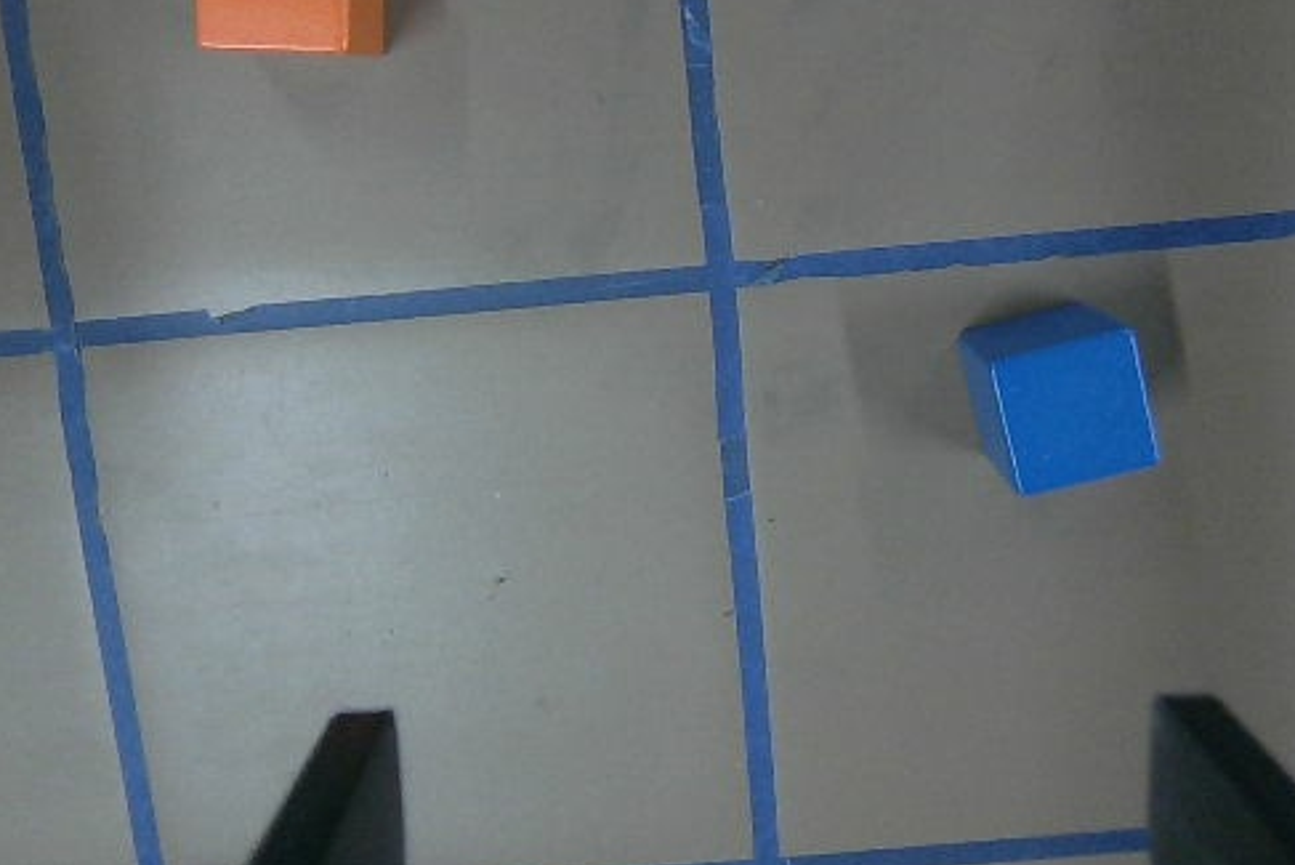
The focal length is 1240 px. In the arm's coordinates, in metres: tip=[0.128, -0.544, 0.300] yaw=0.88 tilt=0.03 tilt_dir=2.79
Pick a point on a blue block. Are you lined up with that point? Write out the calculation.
Blue block: pixel (1057, 384)
Going straight down, the gripper lands at: (719, 375)
Offset right in the picture ~ 0.110 m
Offset up in the picture ~ 0.003 m
Picture right, in the arm's axes = (cos(yaw), sin(yaw)) = (cos(0.88), sin(0.88)) = (0.637, 0.771)
Picture up, in the arm's axes = (-sin(yaw), cos(yaw)) = (-0.771, 0.637)
Move = offset right * picture right + offset up * picture up = 0.110 * (0.637, 0.771) + 0.003 * (-0.771, 0.637) = (0.068, 0.087) m
Target = tip + move = (0.128, -0.544) + (0.068, 0.087) = (0.196, -0.457) m
Distance to move = sqrt(0.068**2 + 0.087**2) = 0.110 m
Lined up (within 0.02 m)? 0.110 >= 0.02, so no
